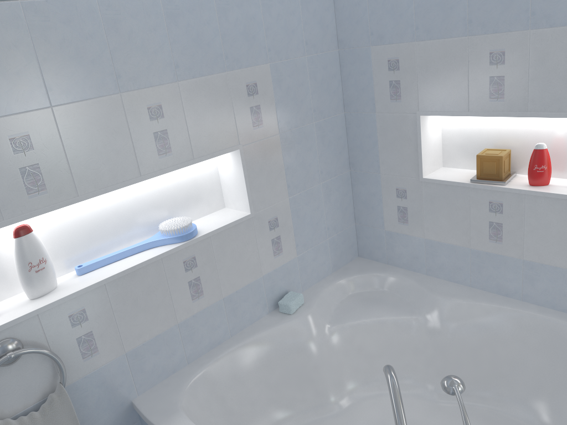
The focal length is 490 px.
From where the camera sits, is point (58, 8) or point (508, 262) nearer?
point (58, 8)

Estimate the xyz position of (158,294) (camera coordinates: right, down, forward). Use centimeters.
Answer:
(-53, 34, 206)

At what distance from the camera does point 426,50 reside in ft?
7.38

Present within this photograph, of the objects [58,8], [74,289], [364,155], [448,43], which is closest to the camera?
[58,8]

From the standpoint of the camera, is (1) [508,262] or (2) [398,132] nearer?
(1) [508,262]

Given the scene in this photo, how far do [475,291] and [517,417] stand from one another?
1.94ft

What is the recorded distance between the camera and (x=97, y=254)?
6.73 feet

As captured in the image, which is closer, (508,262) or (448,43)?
(448,43)

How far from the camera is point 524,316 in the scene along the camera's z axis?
7.39 feet

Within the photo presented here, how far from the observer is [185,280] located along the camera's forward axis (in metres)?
2.15

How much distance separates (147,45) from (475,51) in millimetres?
1356

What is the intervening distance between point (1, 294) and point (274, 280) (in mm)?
1232

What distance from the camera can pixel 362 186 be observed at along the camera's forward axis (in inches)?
110

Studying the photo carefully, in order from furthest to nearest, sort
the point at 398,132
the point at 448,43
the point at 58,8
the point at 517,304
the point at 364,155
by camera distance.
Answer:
the point at 364,155
the point at 398,132
the point at 517,304
the point at 448,43
the point at 58,8

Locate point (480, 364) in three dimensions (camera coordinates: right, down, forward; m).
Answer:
(0.94, 0.73, 2.34)

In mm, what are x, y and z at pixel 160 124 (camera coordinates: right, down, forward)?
(-488, -348, 1947)

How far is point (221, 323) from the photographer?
2.33m

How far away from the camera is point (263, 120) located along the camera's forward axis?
231cm

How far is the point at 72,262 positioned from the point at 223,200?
78cm

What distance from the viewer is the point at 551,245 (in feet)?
7.02

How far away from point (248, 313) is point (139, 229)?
69cm

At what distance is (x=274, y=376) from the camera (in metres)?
2.38

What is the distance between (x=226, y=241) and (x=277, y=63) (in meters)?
0.87
